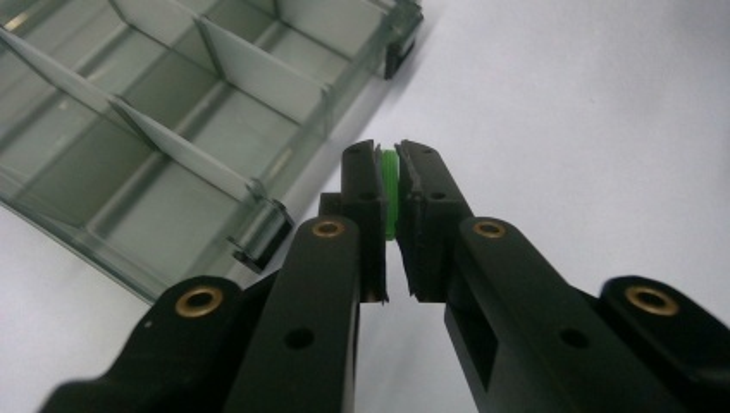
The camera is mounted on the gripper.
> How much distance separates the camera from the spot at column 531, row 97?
approximately 208 millimetres
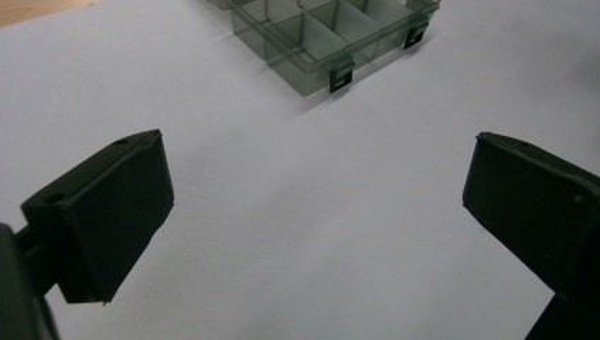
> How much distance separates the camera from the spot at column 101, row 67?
approximately 295 millimetres
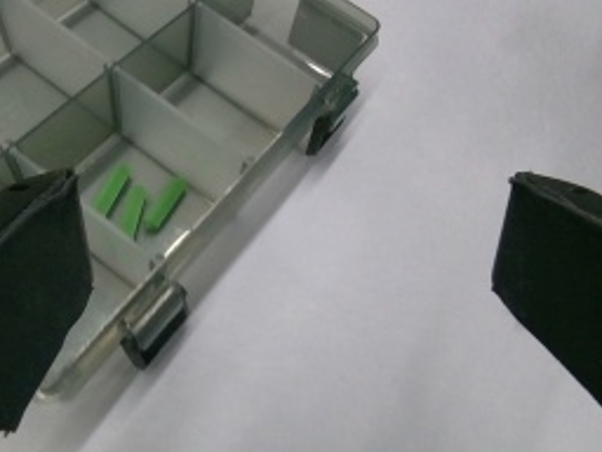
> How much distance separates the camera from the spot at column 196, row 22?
approximately 214 millimetres
